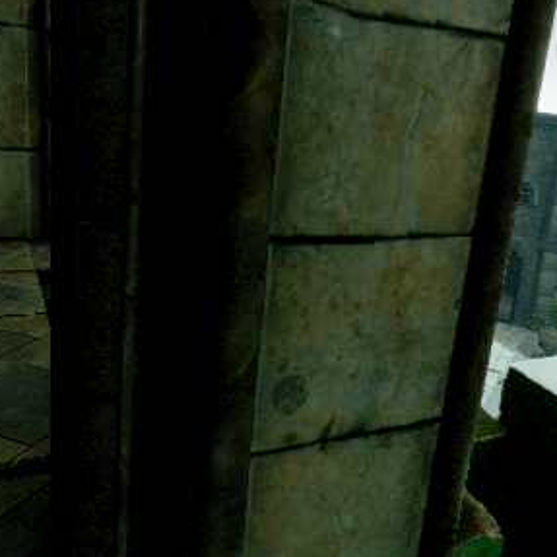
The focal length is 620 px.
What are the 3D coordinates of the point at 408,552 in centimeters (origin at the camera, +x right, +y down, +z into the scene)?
(29, 60, 135)

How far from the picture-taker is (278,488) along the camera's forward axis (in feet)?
3.77

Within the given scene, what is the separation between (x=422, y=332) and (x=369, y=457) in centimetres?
27

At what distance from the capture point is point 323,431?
115 centimetres

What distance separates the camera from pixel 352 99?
0.98 meters

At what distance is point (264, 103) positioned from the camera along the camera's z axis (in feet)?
2.91

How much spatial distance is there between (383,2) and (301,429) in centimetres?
74

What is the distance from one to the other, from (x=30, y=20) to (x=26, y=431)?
3.43 metres

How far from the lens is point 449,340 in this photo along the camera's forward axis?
122 centimetres

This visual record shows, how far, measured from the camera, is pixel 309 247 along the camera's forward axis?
1.02 metres

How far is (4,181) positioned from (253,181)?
14.2ft

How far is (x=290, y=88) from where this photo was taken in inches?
36.6

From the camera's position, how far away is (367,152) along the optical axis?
3.33 ft

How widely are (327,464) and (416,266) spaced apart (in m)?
0.41

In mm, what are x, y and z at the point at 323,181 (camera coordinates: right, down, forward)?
(77, -158, 998)

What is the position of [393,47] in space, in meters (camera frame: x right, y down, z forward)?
(0.19, -0.37, 0.98)

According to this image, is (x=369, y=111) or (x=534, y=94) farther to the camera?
(x=534, y=94)

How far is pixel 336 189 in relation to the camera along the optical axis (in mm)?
1013

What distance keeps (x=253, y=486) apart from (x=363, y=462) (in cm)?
23
